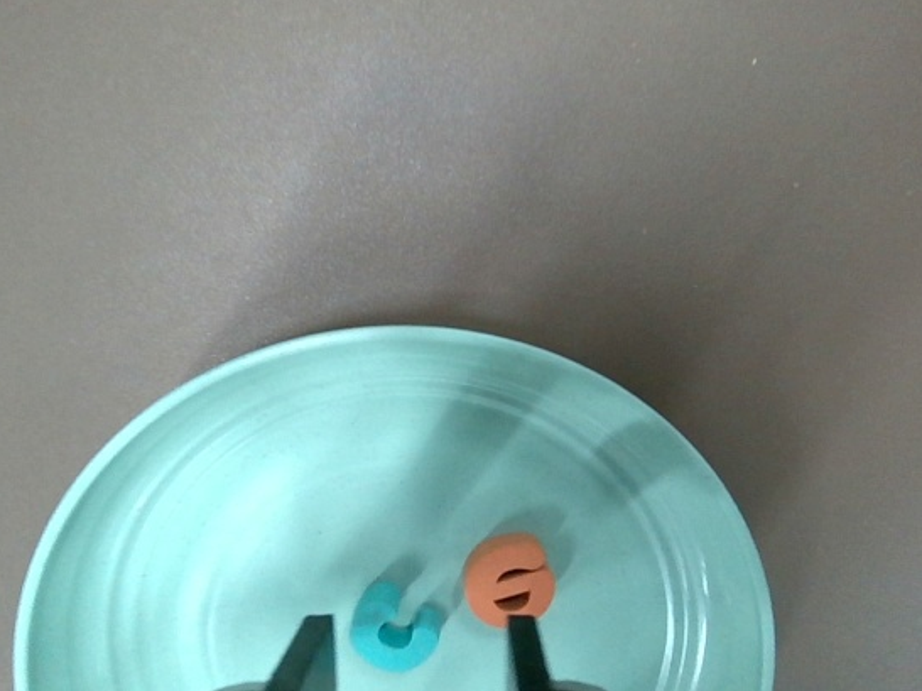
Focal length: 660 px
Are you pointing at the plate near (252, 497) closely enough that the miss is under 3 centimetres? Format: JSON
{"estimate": false}
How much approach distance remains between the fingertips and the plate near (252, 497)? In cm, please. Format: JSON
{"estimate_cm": 1.3}
